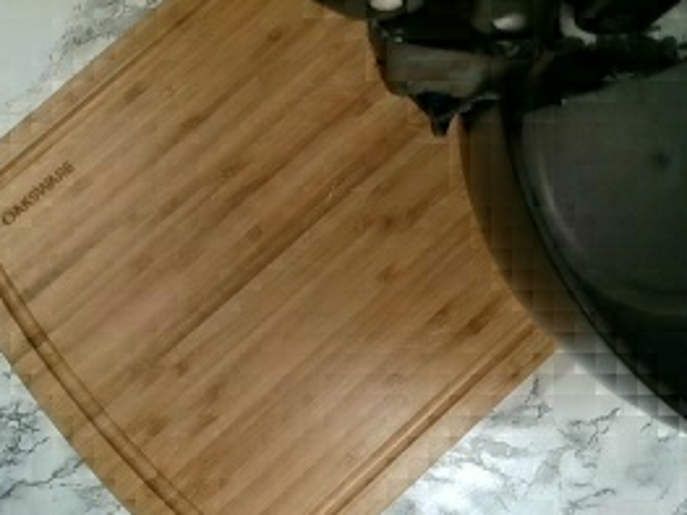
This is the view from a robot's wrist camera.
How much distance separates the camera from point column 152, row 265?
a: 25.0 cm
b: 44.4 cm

b: 44.4 cm

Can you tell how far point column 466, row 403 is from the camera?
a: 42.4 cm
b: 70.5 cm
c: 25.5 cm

a: 42.4 cm

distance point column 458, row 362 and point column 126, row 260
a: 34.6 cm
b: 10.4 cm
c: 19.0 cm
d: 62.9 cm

c: 19.0 cm

